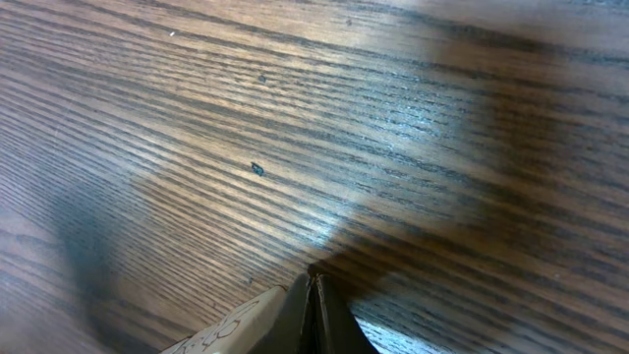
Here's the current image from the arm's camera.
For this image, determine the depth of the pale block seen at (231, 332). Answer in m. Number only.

0.090

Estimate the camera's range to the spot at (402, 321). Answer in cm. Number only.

8.9

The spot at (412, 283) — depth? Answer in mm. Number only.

84

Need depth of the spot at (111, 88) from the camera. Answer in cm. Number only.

11.4

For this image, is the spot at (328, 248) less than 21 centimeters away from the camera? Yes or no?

yes

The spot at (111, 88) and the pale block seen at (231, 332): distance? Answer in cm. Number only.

9.4

